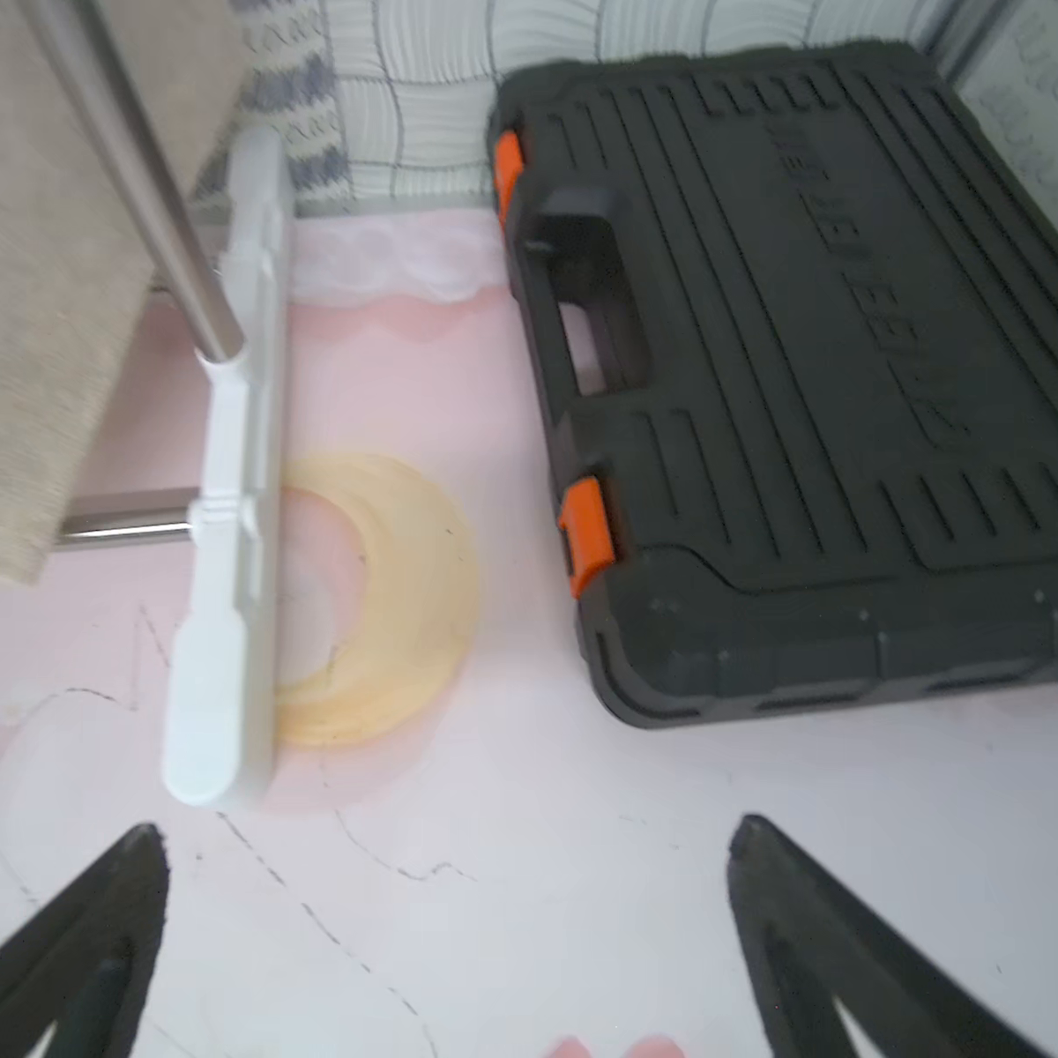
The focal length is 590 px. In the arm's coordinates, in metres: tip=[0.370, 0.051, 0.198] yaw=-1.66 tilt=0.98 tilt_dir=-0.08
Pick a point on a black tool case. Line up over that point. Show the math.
Black tool case: pixel (922, 490)
Spot straight below the gripper: (449, 872)
Gap right in the picture ≈ 0.192 m
Gap up in the picture ≈ 0.129 m
Picture right, in the arm's axes = (cos(yaw), sin(yaw)) = (cos(-1.66), sin(-1.66)) = (-0.089, -0.996)
Picture up, in the arm's axes = (-sin(yaw), cos(yaw)) = (0.996, -0.089)
Move = gap right * picture right + gap up * picture up = 0.192 * (-0.089, -0.996) + 0.129 * (0.996, -0.089) = (0.111, -0.203) m
New position = tip + move = (0.370, 0.051) + (0.111, -0.203) = (0.481, -0.152) m
Distance to move = sqrt(0.111^2 + (-0.203)^2) = 0.231 m
Lined up before the move (within 0.02 m)? 0.231 >= 0.02, so no
